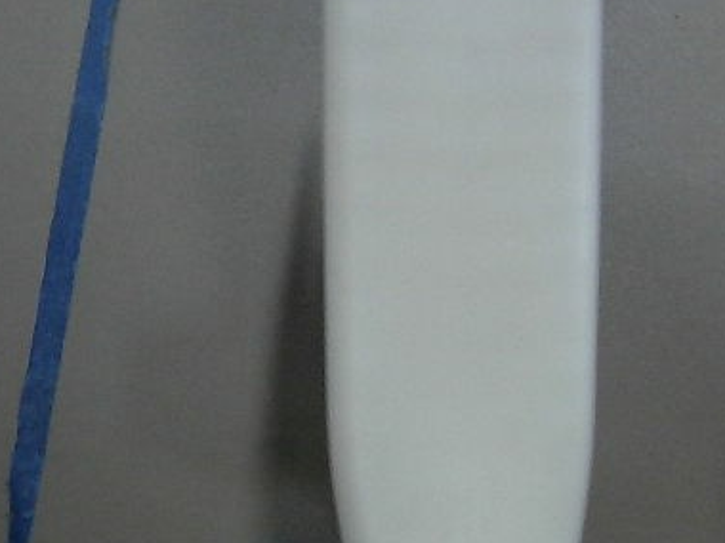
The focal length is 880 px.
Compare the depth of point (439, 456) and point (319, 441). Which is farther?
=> point (319, 441)
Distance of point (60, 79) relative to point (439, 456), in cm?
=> 20.2 cm
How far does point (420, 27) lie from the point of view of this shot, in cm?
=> 11.9 cm
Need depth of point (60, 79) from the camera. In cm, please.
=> 27.1 cm
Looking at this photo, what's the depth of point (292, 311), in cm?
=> 26.0 cm
